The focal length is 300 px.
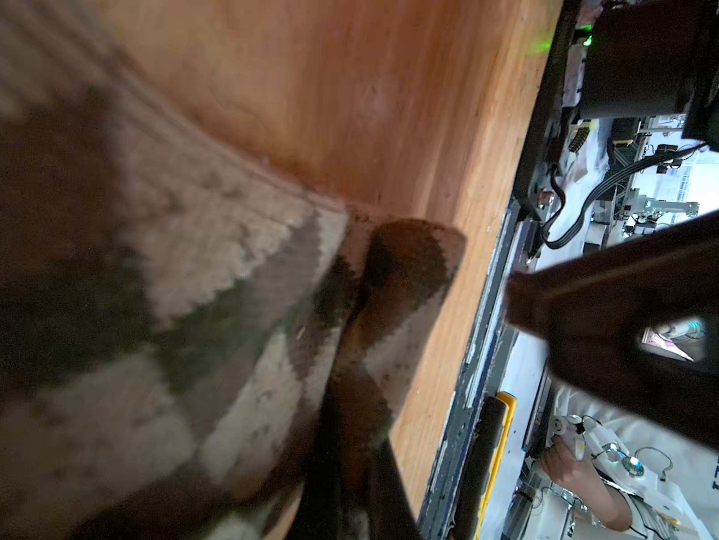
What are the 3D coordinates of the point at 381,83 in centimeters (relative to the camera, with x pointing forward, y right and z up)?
(8.5, 0.6, 4.9)

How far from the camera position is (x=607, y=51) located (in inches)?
7.32

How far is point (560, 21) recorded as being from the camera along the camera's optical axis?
19.2 cm

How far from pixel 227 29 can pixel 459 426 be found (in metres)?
0.255

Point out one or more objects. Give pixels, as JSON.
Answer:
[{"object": "argyle fabric", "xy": [208, 262]}]

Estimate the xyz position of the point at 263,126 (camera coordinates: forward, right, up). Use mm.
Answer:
(62, -20, 28)

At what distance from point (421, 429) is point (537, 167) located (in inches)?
6.63

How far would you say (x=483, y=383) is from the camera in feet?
0.810

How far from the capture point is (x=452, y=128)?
4.70 inches

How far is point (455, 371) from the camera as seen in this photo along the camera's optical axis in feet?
0.613

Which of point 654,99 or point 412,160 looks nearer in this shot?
point 412,160

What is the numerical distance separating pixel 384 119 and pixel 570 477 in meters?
0.942

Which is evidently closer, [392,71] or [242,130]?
[242,130]

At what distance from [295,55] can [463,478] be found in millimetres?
291

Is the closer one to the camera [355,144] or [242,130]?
[242,130]

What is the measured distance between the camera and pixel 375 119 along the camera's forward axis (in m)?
0.086

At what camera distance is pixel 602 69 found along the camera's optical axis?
19.2 cm

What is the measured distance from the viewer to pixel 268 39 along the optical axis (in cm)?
5.8
